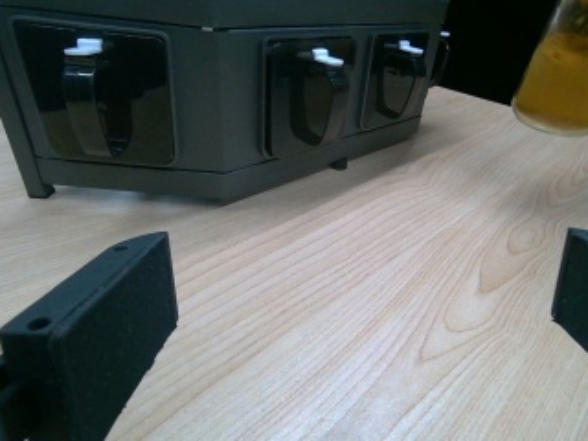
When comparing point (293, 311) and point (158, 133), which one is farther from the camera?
point (158, 133)

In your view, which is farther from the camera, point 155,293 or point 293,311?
point 293,311

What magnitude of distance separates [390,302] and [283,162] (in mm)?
152

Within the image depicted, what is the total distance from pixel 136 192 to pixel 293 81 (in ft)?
0.493

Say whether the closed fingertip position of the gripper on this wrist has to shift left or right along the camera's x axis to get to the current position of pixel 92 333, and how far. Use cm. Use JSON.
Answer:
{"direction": "left", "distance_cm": 5.0}

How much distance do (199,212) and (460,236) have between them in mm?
200

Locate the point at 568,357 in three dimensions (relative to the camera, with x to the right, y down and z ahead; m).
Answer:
(0.150, 0.075, 0.206)

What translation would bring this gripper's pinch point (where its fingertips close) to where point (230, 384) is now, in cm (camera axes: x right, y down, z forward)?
(-4.7, 6.9, 7.5)

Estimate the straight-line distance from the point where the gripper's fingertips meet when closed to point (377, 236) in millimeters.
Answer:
187

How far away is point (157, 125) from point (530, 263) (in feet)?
0.907

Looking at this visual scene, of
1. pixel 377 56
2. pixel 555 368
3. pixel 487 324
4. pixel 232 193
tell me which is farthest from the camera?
pixel 377 56

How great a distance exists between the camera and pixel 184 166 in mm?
291

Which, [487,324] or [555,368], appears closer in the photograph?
[555,368]

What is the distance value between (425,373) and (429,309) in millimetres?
46

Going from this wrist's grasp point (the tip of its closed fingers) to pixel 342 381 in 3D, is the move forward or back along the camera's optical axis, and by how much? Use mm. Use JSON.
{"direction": "forward", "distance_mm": 79}

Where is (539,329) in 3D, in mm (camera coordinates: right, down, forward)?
(143, 64, 222)

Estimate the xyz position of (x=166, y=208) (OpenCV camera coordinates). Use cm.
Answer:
(-9.6, -0.9, 30.9)

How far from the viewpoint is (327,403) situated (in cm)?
18.1

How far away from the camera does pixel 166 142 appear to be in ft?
0.915

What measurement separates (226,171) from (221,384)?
0.512ft

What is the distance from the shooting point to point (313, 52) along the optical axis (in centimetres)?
28.5

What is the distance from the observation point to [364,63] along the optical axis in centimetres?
33.5

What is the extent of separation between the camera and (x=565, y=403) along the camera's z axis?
0.184 meters

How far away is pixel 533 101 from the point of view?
0.296 metres

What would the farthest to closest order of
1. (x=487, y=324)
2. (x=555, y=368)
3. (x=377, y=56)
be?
1. (x=377, y=56)
2. (x=487, y=324)
3. (x=555, y=368)

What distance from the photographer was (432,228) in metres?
0.305

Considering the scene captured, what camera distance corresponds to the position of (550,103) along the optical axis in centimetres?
28.8
